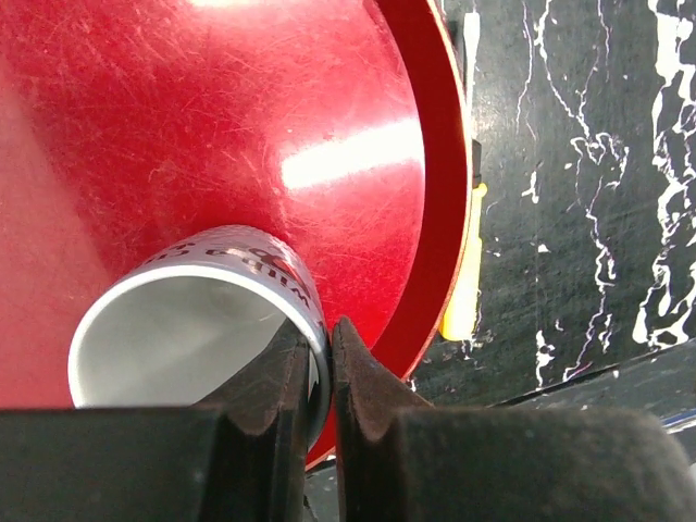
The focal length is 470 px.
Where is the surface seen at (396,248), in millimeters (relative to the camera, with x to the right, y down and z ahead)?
(22, -6, 222)

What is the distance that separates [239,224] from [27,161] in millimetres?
83

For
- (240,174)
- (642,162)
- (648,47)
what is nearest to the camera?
(240,174)

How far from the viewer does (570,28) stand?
202 mm

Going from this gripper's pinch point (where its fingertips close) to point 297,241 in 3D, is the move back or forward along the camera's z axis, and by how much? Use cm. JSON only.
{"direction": "forward", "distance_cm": 6.0}

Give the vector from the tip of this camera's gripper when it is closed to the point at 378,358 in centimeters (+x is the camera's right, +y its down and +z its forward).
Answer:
(2.4, 3.0, 8.9)

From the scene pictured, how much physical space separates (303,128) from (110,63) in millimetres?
74

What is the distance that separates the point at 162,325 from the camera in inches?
6.24

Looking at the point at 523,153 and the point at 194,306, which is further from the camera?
the point at 523,153

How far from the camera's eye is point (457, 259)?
0.203 metres

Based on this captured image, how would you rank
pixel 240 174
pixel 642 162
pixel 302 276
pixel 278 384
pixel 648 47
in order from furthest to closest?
pixel 642 162 → pixel 648 47 → pixel 240 174 → pixel 302 276 → pixel 278 384

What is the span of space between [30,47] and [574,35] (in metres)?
0.212

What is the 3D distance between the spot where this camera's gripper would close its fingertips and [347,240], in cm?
7.2

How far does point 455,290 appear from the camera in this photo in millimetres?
224

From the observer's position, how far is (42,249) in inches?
7.29

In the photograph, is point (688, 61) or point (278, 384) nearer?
point (278, 384)

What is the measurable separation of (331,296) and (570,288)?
135 mm

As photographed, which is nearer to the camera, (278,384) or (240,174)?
(278,384)

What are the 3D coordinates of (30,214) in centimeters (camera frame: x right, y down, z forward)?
(-12.5, -1.8, 17.9)

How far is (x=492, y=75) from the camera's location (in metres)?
0.203

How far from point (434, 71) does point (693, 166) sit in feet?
0.535

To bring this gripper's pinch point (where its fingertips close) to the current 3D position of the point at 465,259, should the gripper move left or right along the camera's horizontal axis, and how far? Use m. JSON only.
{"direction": "right", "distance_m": 0.063}

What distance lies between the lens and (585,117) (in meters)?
0.221

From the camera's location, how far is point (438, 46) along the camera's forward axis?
0.168 m

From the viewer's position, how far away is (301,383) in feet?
0.303

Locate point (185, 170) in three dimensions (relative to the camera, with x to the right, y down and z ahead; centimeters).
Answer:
(-6.5, -3.6, 18.5)

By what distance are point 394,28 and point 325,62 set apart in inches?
1.12
